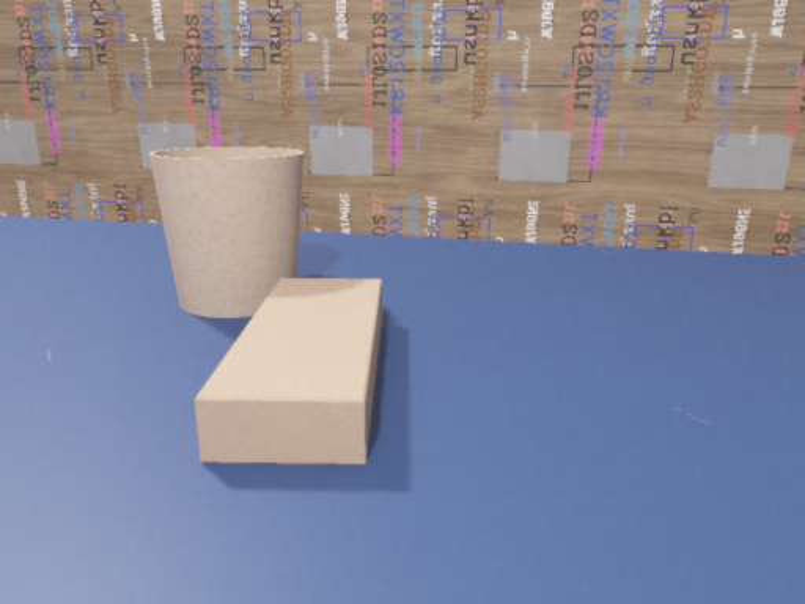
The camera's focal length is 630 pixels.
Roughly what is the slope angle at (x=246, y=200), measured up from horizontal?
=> ~85 deg
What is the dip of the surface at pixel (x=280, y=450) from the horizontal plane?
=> ~90 deg
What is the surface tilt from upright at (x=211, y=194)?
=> ~5 deg
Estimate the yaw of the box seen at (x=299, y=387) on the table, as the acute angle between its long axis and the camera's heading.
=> ~0 deg
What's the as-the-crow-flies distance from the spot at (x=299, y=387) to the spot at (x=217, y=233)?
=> ~15 centimetres
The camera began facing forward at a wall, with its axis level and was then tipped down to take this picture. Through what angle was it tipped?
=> ~18 deg
